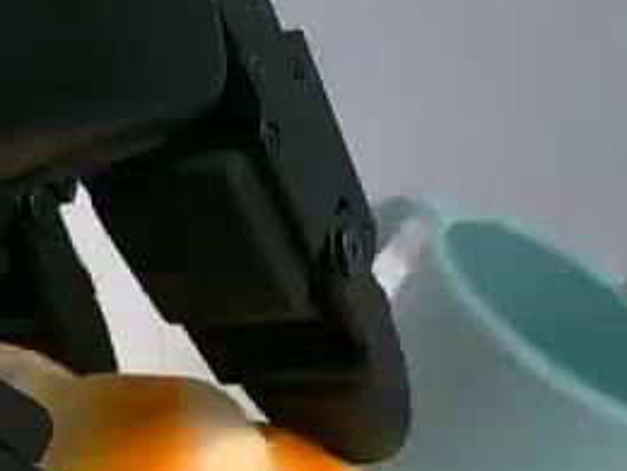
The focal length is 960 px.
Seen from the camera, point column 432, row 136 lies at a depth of 18.8 in.
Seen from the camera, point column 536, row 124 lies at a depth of 17.6 in.
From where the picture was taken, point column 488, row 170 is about 18.3 in away.
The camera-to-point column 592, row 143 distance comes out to 17.1 in.
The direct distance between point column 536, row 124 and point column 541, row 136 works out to 0.2 in.
